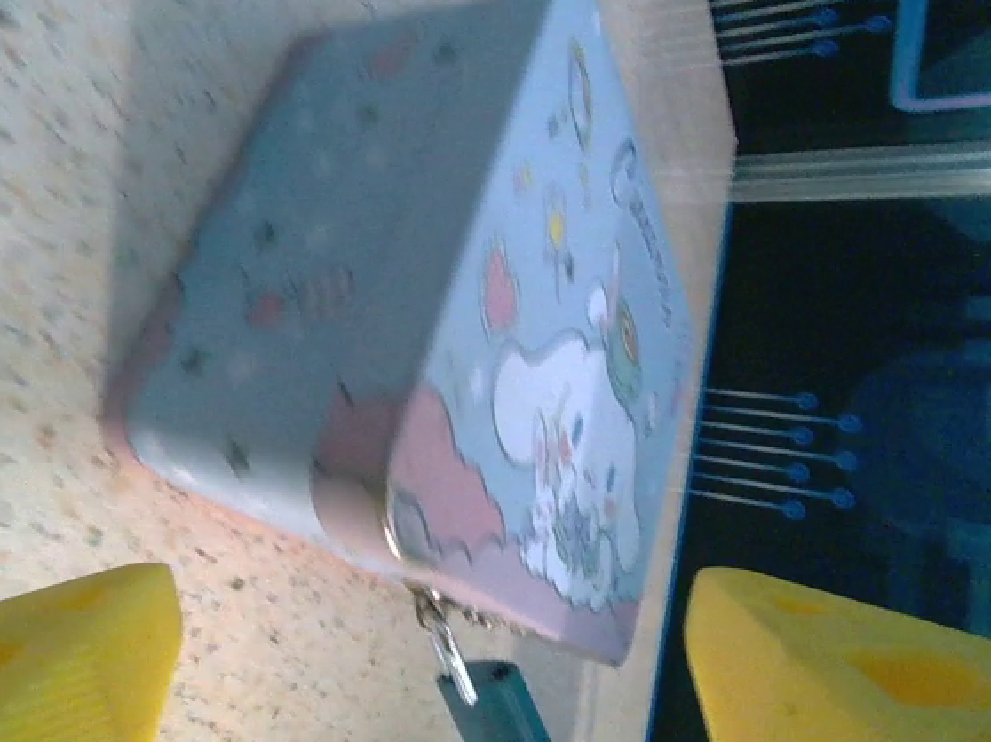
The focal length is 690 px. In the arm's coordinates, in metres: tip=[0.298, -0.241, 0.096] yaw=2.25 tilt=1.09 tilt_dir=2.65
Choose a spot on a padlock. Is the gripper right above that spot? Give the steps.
Padlock: pixel (498, 712)
Going straight down, the gripper lands at: (58, 494)
Gap right in the picture ≈ 0.077 m
Gap up in the picture ≈ -0.071 m
Picture right, in the arm's axes = (cos(yaw), sin(yaw)) = (cos(2.25), sin(2.25)) = (-0.628, 0.778)
Picture up, in the arm's axes = (-sin(yaw), cos(yaw)) = (-0.778, -0.628)
Move = gap right × picture right + gap up × picture up = 0.077 × (-0.628, 0.778) + (-0.071) × (-0.778, -0.628) = (0.007, 0.104) m
Target = tip + move = (0.298, -0.241) + (0.007, 0.104) = (0.305, -0.137) m
Length of the move = √(0.007² + 0.104²) = 0.104 m
Lined up (within 0.02 m)? 0.104 ≥ 0.02, so no
